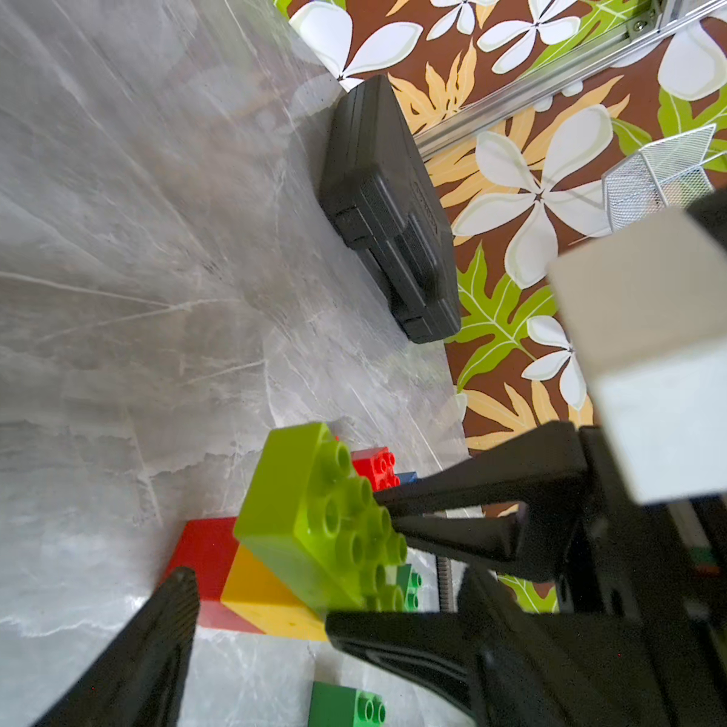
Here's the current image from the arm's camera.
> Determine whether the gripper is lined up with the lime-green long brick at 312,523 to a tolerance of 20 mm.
yes
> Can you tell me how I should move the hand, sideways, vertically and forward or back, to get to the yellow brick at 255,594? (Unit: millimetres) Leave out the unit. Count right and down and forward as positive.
[-24, 40, 27]
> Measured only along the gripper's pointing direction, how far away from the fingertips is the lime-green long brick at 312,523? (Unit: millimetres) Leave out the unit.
11
